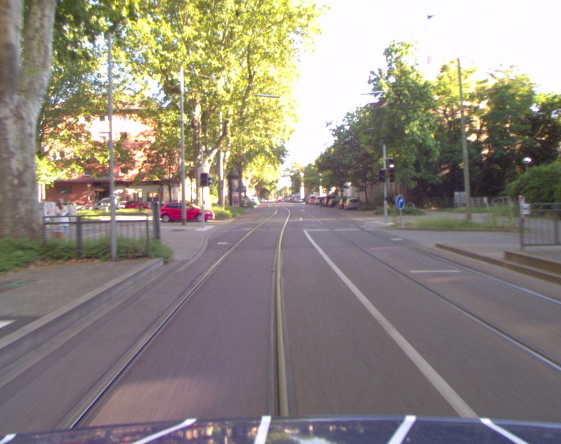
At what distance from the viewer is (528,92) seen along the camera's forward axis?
40684 mm

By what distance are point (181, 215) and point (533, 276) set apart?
82.9 ft

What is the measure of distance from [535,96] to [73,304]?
45371 mm

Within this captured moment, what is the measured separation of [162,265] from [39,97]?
15.1ft

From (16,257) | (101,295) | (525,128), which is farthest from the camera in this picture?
(525,128)

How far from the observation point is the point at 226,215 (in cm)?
3329

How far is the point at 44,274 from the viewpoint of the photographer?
8074 mm

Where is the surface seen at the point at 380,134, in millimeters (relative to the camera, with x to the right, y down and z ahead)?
(8153, -7319, 35286)

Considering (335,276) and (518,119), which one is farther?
(518,119)

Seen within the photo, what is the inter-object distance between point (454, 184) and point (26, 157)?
4420 cm

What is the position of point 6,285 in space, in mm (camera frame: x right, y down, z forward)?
(-4643, 1064, 7081)

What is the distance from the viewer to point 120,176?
219 ft

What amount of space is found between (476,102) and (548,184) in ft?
82.7

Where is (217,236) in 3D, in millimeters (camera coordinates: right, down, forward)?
(-2908, 609, 19260)

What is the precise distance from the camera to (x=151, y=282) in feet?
26.0

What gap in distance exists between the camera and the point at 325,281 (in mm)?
8372

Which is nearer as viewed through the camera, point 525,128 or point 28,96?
point 28,96

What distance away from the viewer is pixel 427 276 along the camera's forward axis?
8904 millimetres

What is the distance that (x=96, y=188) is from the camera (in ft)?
221

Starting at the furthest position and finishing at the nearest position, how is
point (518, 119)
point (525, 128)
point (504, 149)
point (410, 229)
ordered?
point (518, 119) > point (504, 149) > point (525, 128) > point (410, 229)

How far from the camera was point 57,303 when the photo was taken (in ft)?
18.6

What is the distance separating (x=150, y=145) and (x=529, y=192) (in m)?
48.5

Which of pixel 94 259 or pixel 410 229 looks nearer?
pixel 94 259
